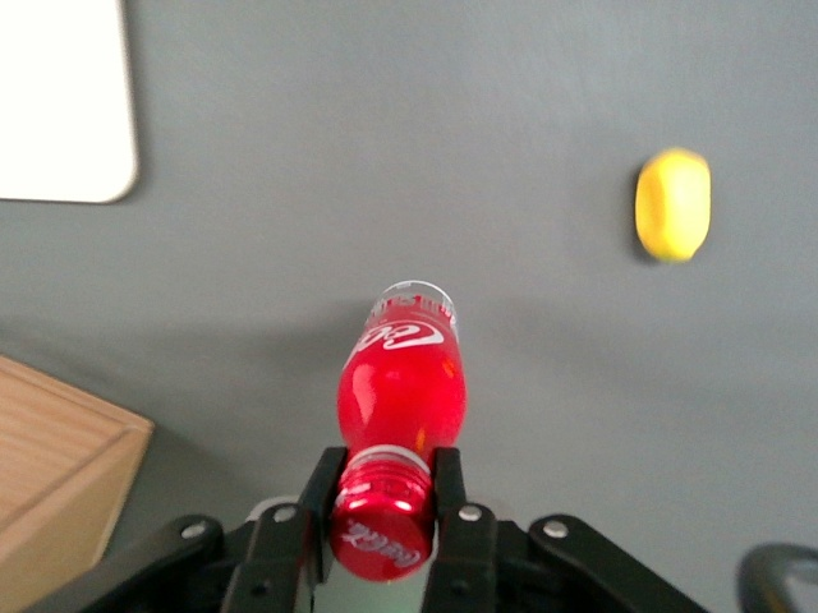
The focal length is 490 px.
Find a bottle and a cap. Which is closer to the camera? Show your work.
Bottle: at (401, 386), depth ~ 16.1 cm
Cap: at (381, 533), depth ~ 11.8 cm
Depths: 11.8 < 16.1
Answer: cap
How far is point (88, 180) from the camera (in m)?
0.397
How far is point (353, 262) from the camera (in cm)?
41.8
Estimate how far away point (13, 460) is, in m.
0.343
